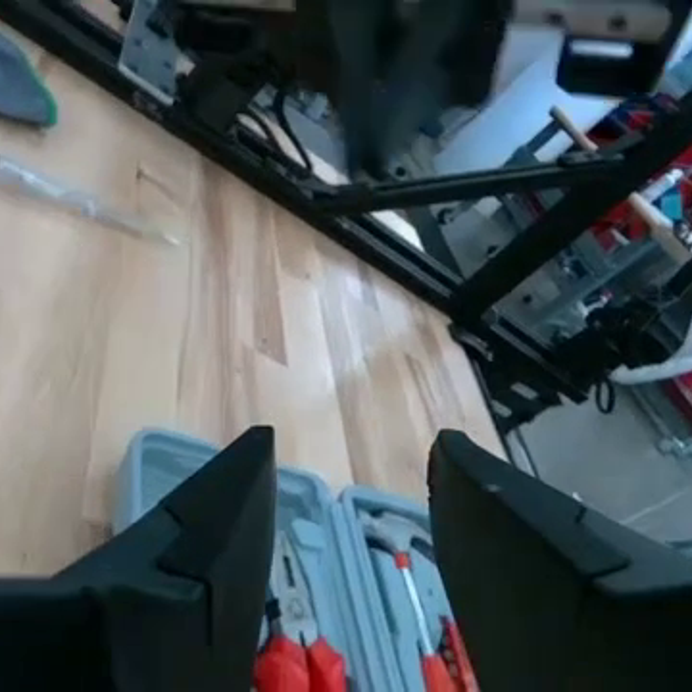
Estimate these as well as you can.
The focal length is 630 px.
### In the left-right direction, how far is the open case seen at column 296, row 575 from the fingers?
left: 0.5 inches

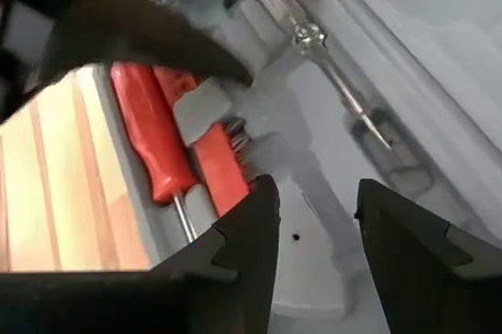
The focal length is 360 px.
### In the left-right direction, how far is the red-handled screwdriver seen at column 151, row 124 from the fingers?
left: 3.0 inches

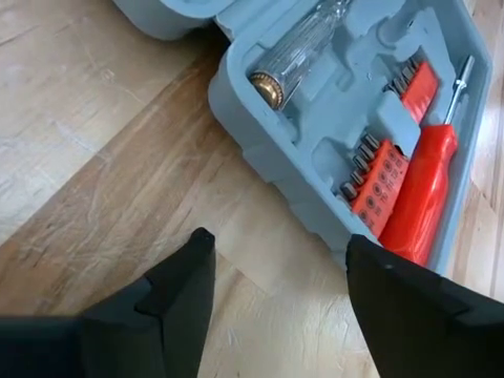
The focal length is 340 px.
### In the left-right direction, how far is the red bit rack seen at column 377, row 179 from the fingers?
right: 1.5 inches

